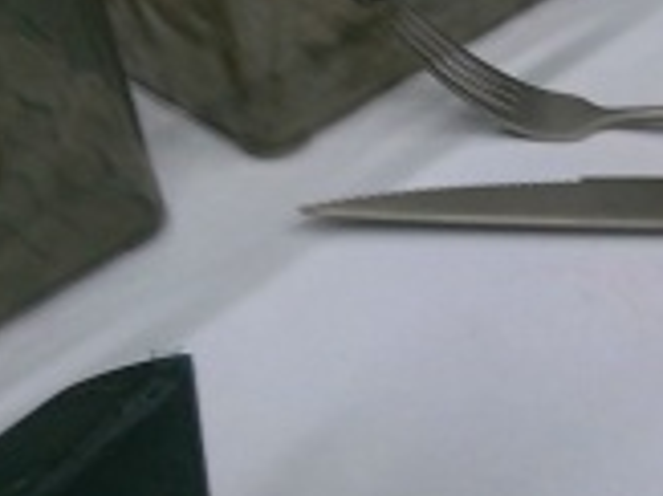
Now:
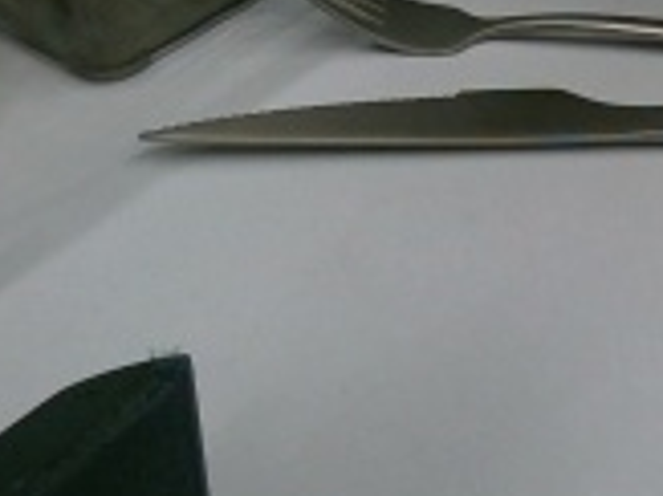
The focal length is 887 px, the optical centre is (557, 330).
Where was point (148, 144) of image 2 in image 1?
[305, 216]
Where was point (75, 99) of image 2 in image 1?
[244, 173]
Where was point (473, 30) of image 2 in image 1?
[595, 118]
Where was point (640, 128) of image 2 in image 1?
out of view
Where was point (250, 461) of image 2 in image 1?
out of view
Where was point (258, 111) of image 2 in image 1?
[400, 188]
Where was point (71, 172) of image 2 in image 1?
[238, 238]
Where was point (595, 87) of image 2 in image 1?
out of view
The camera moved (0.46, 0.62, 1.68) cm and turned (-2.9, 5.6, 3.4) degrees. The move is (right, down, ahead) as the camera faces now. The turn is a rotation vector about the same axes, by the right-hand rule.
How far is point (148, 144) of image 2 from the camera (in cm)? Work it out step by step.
Same point in image 1: (305, 216)
Lens distortion: small
With the camera's turn undone = (305, 216) rotated by (2.9, -5.6, -3.4) degrees = (198, 184)
Shift in x = 198 − 148 = 50 px
Pixels from centre = 198 − 557 = -359 px
Depth = (focal length × move right − pixels from centre × move ahead) ÷ shift = (887 × 0.46 − (-359) × 1.68) ÷ 50 = (408.02 − (-603.12)) ÷ 50 = 1011.14 ÷ 50 = 20.2 cm
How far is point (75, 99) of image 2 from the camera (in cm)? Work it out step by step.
Same point in image 1: (244, 173)
Lens distortion: small
With the camera's turn undone = (244, 173) rotated by (2.9, -5.6, -3.4) degrees = (128, 141)
Shift in x = 128 − 75 = 53 px
Pixels from centre = 128 − 557 = -429 px
Depth = (focal length × move right − pixels from centre × move ahead) ÷ shift = (887 × 0.46 − (-429) × 1.68) ÷ 53 = (408.02 − (-720.72)) ÷ 53 = 1128.74 ÷ 53 = 21.3 cm
